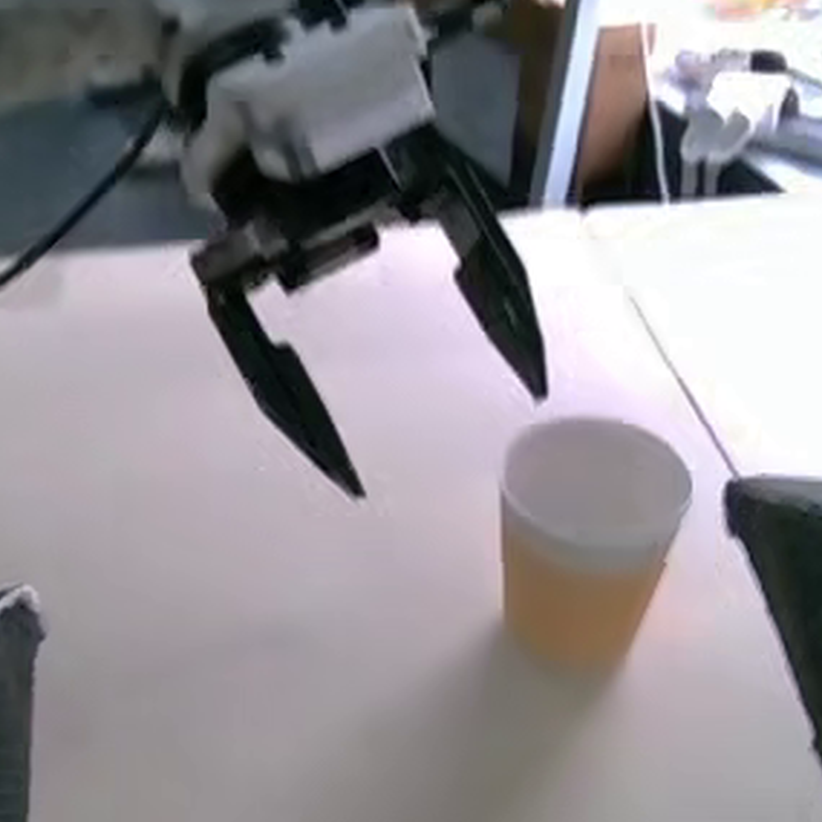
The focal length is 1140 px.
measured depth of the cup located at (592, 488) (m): 0.46
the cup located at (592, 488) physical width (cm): 6
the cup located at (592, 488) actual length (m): 0.10
